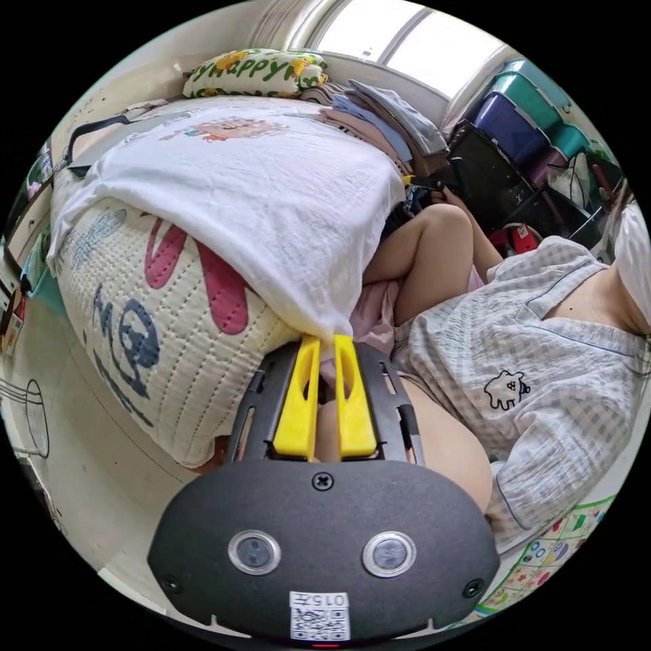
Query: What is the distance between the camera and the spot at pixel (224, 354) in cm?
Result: 10.8 centimetres
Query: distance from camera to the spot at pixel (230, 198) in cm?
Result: 13.0 centimetres
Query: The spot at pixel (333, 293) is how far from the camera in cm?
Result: 18.3 centimetres
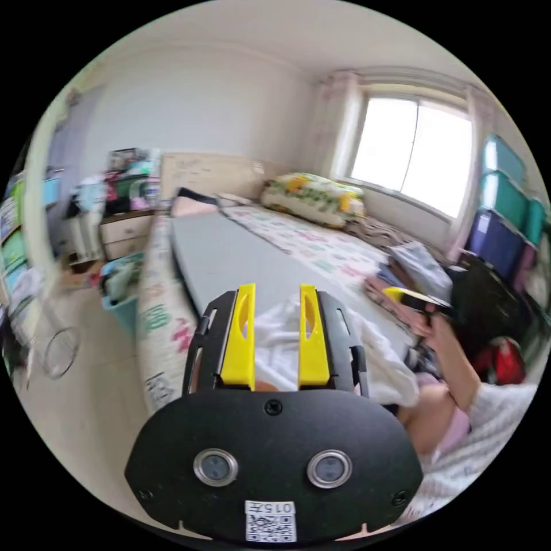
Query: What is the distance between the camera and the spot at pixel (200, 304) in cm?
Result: 40.1 centimetres
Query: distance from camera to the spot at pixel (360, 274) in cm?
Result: 77.3 centimetres
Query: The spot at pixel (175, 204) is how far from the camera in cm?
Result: 112.8 centimetres
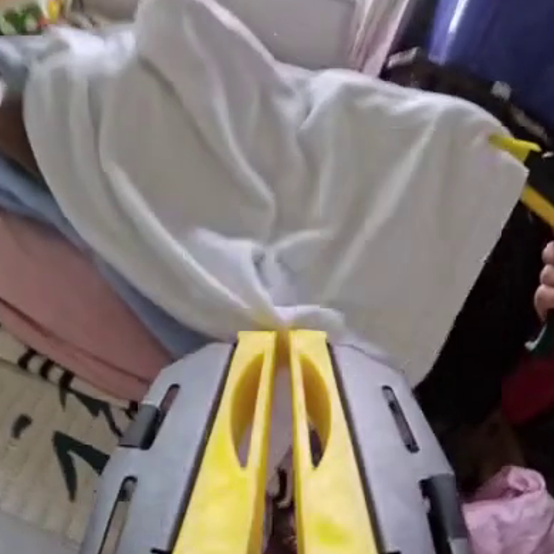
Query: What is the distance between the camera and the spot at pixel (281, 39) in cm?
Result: 133.1 centimetres
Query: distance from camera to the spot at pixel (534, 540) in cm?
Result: 36.5 centimetres
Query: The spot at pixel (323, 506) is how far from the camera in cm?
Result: 6.7 centimetres
